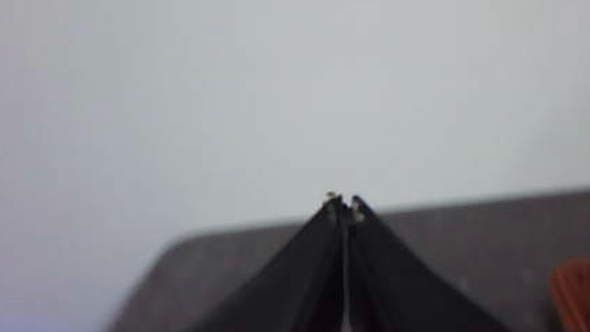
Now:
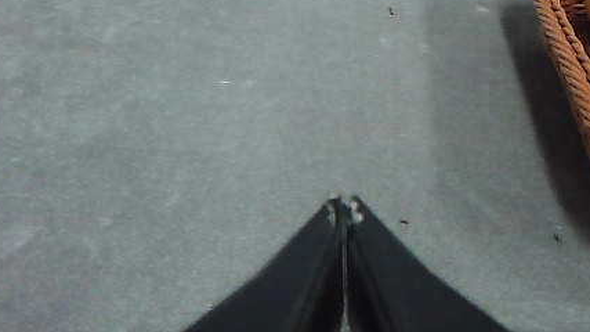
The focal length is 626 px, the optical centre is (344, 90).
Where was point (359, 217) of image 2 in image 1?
on the gripper
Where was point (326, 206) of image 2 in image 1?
on the gripper
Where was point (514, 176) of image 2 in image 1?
out of view
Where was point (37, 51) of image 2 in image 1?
out of view
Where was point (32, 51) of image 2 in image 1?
out of view
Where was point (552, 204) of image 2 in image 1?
out of view
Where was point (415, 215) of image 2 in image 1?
out of view
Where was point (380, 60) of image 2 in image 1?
out of view
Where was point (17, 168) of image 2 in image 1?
out of view
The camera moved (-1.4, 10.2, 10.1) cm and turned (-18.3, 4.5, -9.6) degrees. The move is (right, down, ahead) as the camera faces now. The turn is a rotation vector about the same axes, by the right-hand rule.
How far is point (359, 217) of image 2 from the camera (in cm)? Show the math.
Same point in image 1: it moves with the camera, so can't triangulate
Estimated depth ~ 11.8 cm
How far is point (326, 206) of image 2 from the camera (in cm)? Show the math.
Same point in image 1: it moves with the camera, so can't triangulate
Estimated depth ~ 12.5 cm
